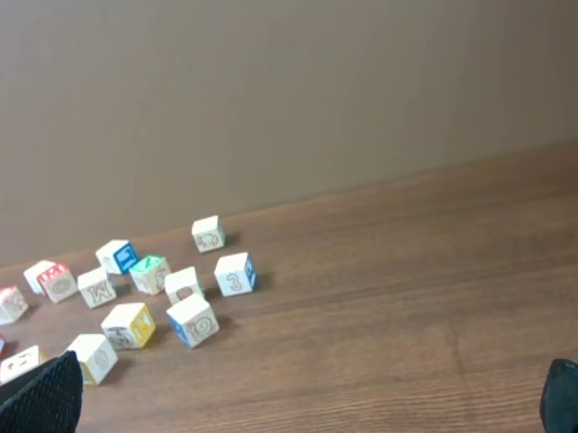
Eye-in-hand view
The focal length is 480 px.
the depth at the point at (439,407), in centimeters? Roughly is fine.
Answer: 30 cm.
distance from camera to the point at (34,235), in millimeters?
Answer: Roughly 685 mm.
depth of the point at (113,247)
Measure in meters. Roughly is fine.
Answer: Maybe 0.58 m.
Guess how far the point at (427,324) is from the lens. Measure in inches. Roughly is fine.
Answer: 14 in.
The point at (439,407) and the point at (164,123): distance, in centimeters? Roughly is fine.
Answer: About 46 cm apart.
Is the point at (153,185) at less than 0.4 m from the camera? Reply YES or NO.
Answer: NO
